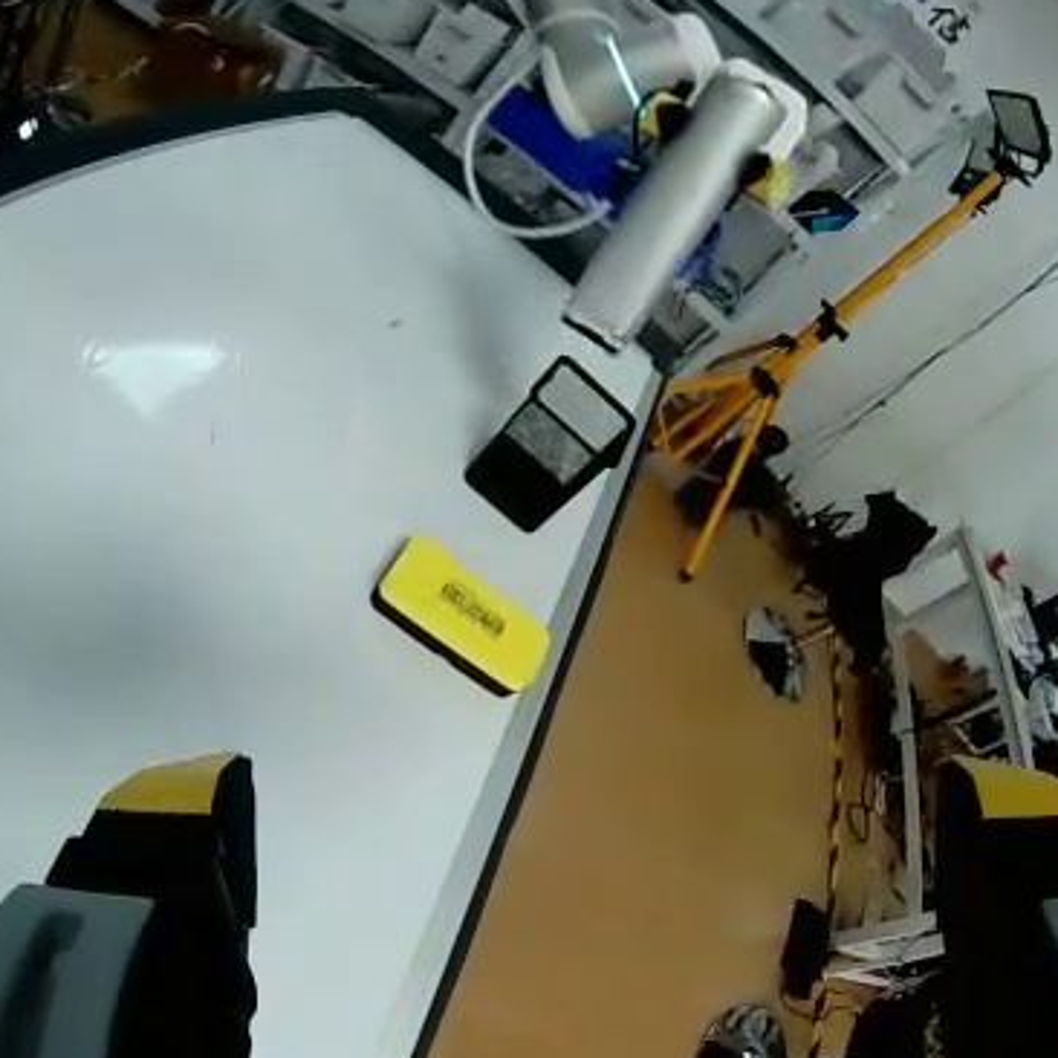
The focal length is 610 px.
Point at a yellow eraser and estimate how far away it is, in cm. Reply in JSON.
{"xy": [429, 594], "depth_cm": 34.9}
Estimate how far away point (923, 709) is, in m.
2.75
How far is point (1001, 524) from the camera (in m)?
2.69
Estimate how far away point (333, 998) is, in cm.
19.7
